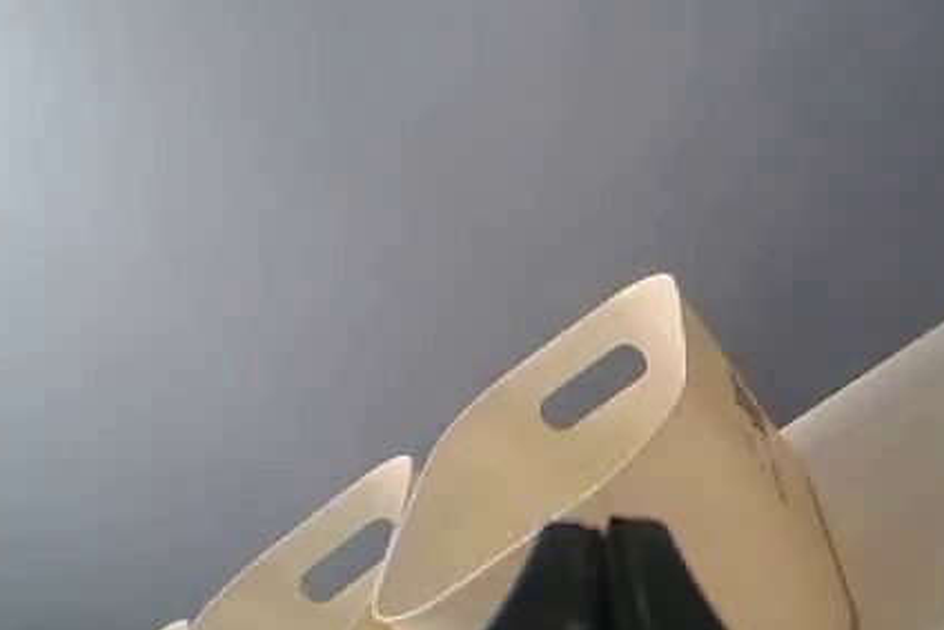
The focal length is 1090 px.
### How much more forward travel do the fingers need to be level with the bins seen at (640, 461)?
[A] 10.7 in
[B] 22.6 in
[A]

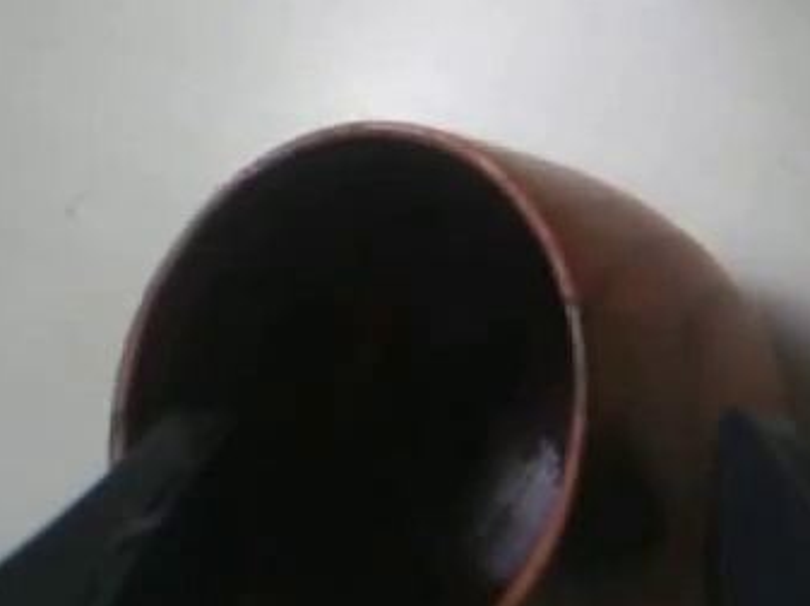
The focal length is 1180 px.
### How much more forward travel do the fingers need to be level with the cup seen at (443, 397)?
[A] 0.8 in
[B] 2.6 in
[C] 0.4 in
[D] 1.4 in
[B]

